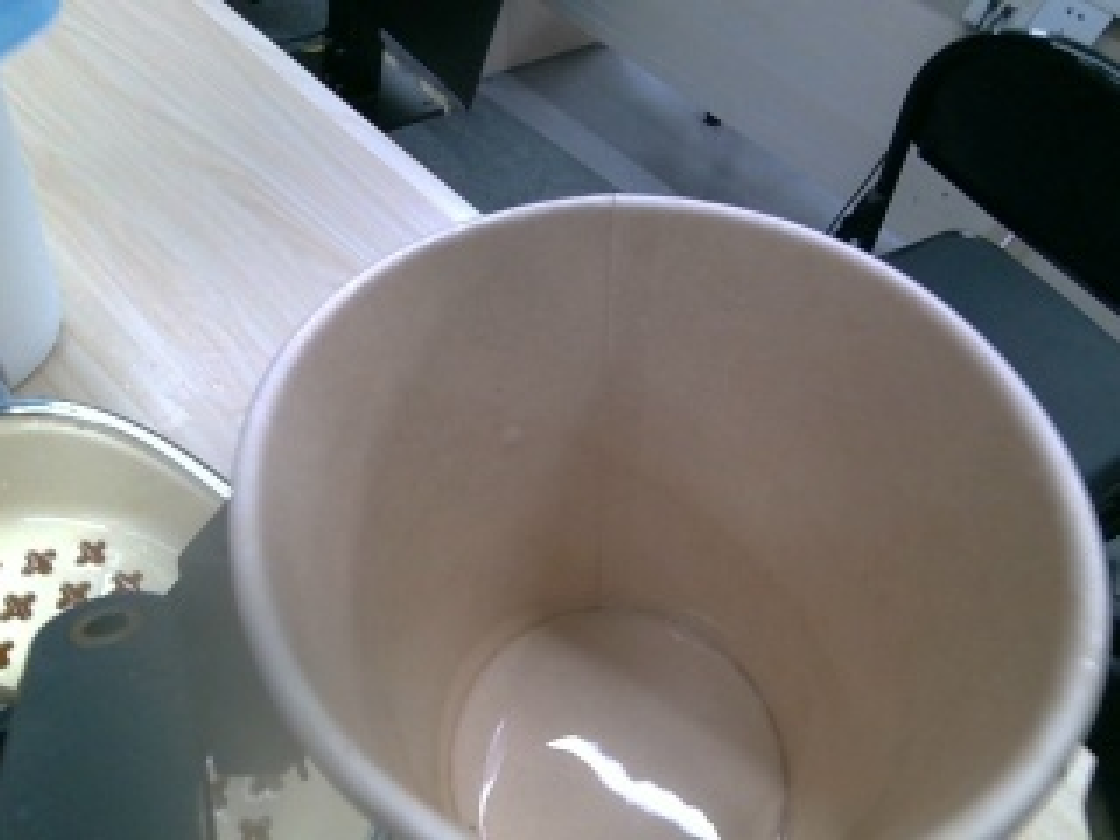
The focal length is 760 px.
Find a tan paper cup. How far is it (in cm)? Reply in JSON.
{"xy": [670, 572], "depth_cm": 15.6}
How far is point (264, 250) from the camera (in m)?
0.408
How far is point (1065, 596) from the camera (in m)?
0.066
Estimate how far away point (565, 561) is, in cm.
15.6
